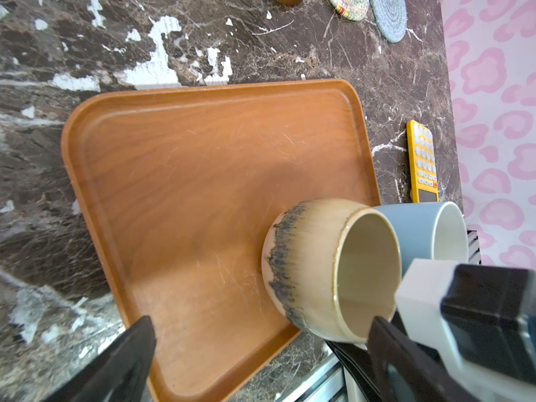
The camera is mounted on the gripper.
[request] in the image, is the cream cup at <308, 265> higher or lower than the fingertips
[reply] Higher
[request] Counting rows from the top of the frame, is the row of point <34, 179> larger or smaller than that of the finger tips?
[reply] Smaller
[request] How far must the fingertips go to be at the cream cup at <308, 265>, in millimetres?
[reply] Roughly 64 millimetres
